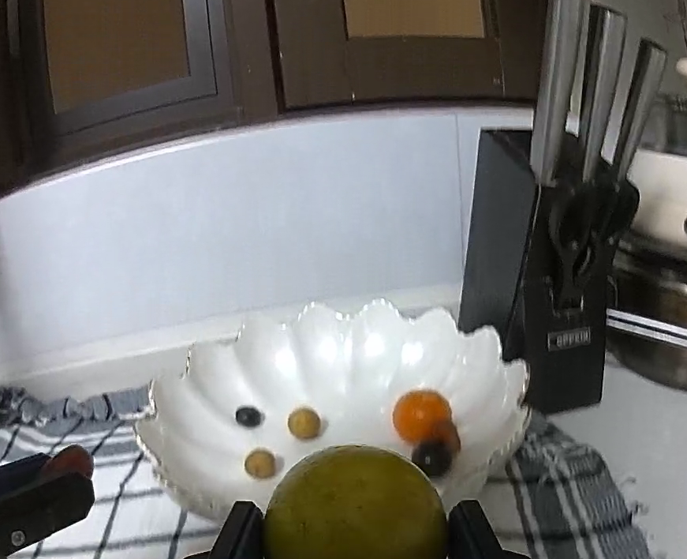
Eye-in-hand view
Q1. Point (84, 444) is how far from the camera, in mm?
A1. Roughly 407 mm.

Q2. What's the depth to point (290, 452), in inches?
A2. It's 14.1 in away.

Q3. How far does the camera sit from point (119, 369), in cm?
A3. It's about 49.4 cm away.

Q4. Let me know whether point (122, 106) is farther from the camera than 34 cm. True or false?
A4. True.

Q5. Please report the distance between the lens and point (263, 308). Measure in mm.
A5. Roughly 519 mm from the viewpoint.

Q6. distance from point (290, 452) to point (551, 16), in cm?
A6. Around 35.6 cm.

